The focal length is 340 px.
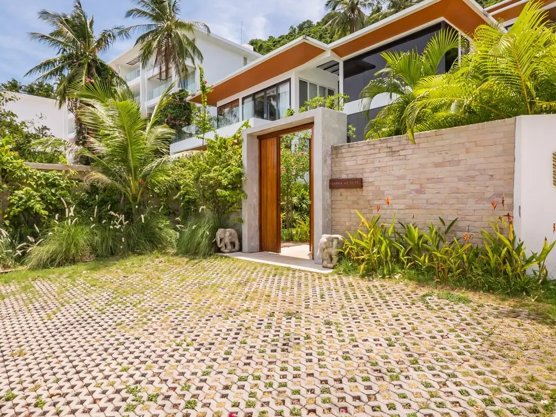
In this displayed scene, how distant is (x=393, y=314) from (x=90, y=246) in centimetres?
659

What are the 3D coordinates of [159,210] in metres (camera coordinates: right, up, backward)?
(-3.05, -0.06, -8.78)

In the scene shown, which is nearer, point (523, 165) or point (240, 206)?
point (523, 165)

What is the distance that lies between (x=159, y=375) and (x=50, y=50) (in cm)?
2110

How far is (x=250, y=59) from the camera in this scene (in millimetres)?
26225

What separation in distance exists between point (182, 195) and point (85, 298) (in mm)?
4178

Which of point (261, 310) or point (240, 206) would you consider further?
point (240, 206)

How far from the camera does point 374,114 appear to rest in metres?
14.2

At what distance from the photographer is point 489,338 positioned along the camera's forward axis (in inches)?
124

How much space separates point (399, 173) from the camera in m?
6.05

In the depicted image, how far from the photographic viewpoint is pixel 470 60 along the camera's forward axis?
18.4 feet

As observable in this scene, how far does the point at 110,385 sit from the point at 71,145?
34.4 feet

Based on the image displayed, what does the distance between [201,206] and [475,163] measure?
590 centimetres

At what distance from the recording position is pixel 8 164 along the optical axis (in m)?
7.34

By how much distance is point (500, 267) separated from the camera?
455 centimetres

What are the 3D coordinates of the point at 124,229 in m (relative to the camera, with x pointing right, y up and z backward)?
(-3.66, -0.51, -8.08)

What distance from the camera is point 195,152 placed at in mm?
9090

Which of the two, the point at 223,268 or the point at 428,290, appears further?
the point at 223,268

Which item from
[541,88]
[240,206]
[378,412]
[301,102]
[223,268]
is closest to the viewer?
[378,412]

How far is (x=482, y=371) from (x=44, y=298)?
5383 millimetres

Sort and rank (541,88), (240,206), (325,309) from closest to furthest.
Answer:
(325,309), (541,88), (240,206)

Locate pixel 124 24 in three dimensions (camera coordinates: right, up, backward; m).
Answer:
(-8.63, 10.26, -19.27)

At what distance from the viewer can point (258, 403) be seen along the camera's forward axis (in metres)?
2.27
